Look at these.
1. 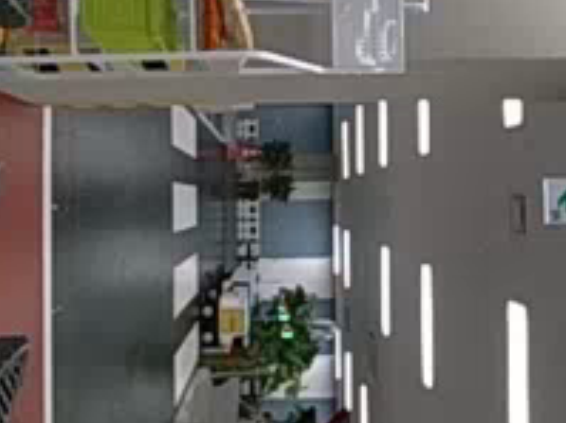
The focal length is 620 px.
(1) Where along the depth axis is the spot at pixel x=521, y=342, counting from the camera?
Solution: ~3.99 m.
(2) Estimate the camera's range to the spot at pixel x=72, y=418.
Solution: ~3.36 m.
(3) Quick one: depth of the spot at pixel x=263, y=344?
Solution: ~8.41 m.
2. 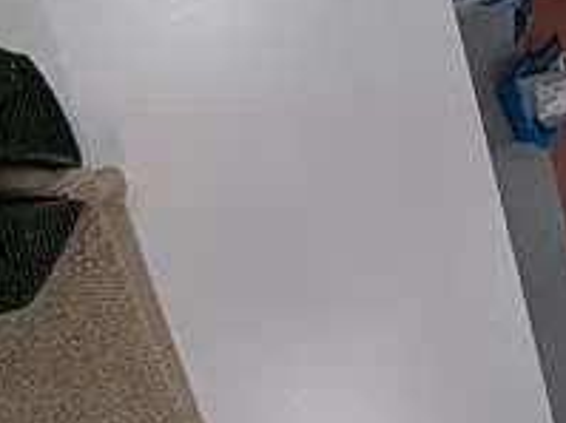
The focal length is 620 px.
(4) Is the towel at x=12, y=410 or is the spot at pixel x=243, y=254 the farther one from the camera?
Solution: The spot at pixel x=243, y=254.
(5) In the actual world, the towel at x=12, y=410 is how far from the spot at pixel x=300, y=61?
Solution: ~0.16 m.
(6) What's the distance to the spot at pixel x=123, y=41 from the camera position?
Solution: ~0.20 m.
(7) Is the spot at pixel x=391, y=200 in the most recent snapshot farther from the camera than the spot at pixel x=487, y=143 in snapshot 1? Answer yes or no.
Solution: No.
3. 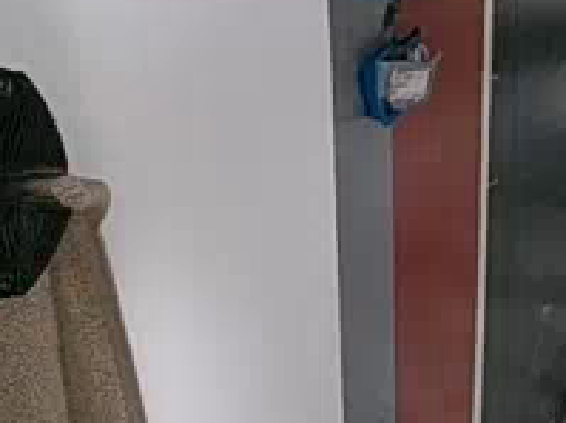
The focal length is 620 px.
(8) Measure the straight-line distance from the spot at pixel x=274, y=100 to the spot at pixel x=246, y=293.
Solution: ~0.13 m.
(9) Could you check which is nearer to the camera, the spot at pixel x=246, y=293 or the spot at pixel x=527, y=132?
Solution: The spot at pixel x=246, y=293.
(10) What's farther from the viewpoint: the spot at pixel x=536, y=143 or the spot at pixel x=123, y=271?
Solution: The spot at pixel x=536, y=143.
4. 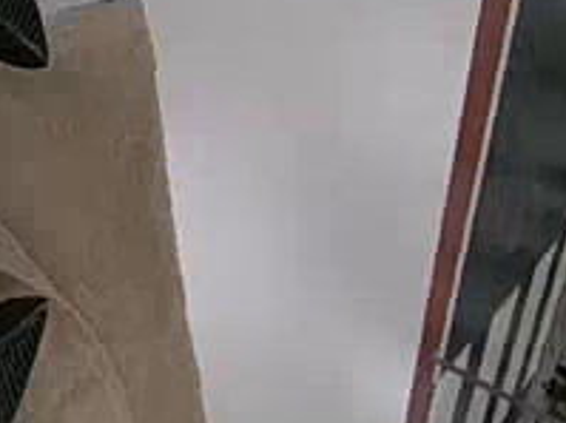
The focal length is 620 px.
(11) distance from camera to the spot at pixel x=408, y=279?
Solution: ~0.69 m.
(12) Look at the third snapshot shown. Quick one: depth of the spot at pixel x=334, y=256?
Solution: ~0.49 m.
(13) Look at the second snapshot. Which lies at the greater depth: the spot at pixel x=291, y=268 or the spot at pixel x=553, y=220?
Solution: The spot at pixel x=553, y=220.
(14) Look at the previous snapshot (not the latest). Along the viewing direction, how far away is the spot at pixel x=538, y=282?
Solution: ~3.86 m.
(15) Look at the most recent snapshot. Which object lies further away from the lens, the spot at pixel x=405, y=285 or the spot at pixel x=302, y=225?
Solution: The spot at pixel x=405, y=285.
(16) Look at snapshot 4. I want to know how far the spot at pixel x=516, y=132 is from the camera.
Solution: ~3.64 m.
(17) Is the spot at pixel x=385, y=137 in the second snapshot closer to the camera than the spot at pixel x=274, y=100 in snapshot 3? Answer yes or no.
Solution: Yes.
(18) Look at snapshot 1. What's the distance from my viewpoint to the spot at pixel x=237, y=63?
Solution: ~1.55 m.
